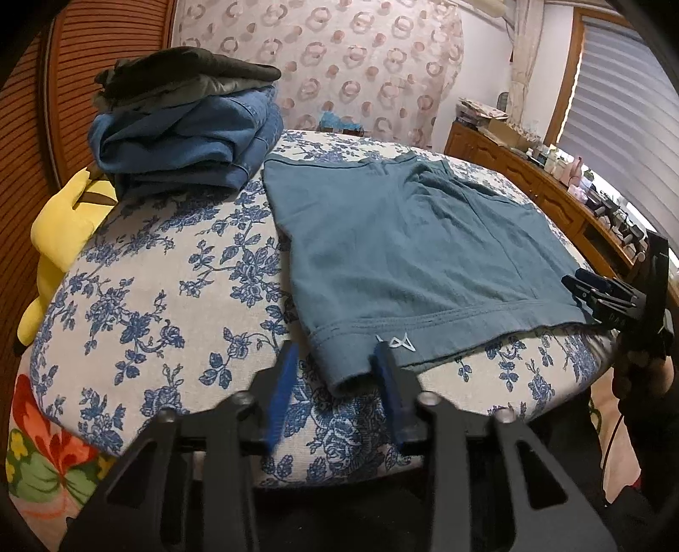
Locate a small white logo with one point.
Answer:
(397, 342)

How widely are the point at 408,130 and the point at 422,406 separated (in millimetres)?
2297

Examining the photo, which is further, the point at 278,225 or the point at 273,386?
the point at 278,225

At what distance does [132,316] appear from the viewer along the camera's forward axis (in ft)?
0.386

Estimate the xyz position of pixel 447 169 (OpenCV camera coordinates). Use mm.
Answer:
(161, -167, 334)

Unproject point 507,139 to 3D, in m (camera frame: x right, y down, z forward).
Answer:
(1.203, -1.011, 1.355)

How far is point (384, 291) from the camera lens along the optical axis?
0.515ft

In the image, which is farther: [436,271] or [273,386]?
[436,271]

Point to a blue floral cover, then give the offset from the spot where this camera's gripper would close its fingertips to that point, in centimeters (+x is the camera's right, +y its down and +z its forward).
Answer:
(161, 289), offset (-10.9, -3.1, 0.5)

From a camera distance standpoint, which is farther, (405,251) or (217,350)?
(405,251)

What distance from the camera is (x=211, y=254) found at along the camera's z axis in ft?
0.537

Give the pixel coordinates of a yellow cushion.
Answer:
(64, 229)

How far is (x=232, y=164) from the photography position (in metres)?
0.207

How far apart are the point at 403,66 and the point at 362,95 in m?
0.432

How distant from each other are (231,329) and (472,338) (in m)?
0.144

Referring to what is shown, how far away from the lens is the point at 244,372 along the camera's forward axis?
115 millimetres

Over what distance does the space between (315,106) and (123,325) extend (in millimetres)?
2122

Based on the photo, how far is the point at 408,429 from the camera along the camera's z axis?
6.4 cm

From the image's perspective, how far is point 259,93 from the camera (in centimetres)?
23.1

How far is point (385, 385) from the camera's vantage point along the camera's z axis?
8.7 cm
